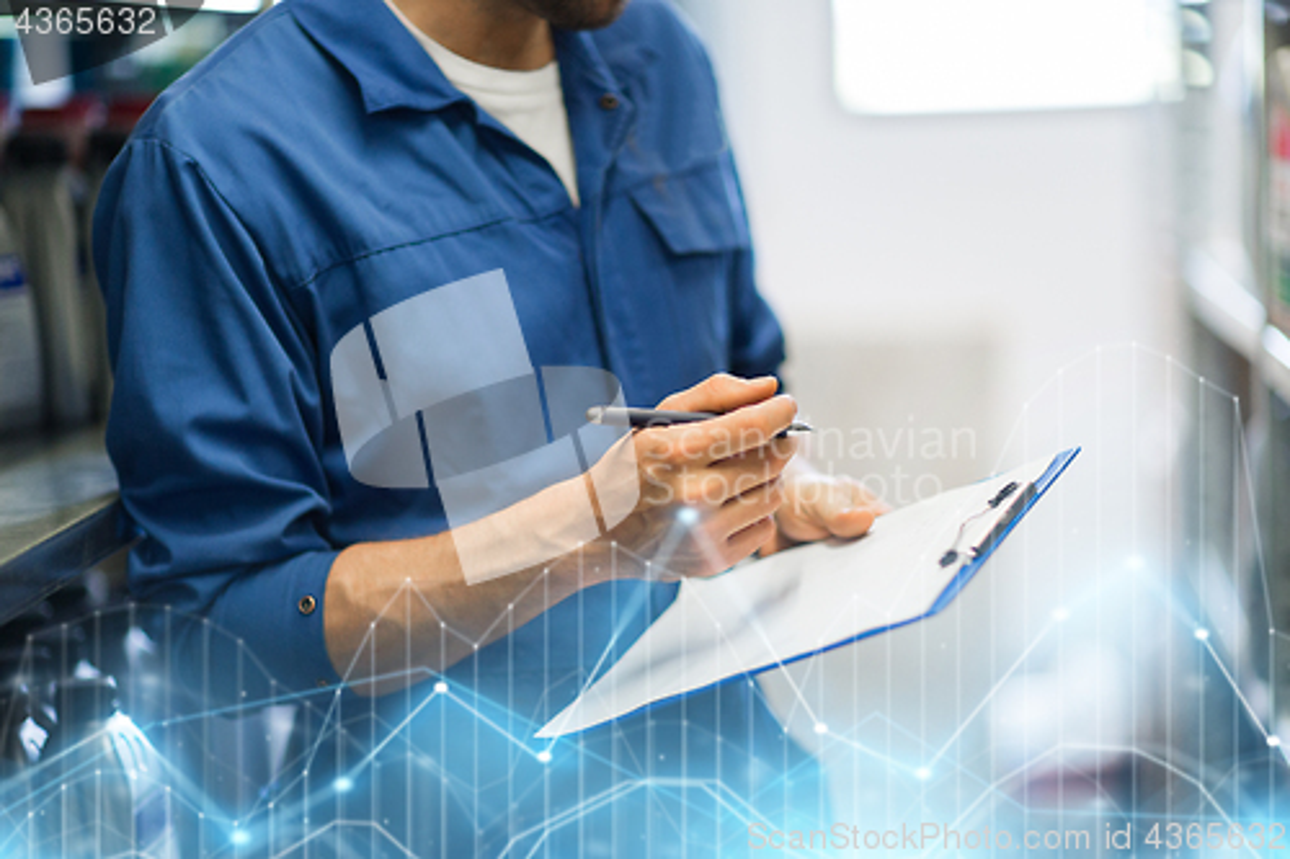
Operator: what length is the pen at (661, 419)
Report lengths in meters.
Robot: 0.124
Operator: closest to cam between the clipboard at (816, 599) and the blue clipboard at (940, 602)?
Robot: blue clipboard
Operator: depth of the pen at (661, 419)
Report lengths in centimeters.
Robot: 80.9
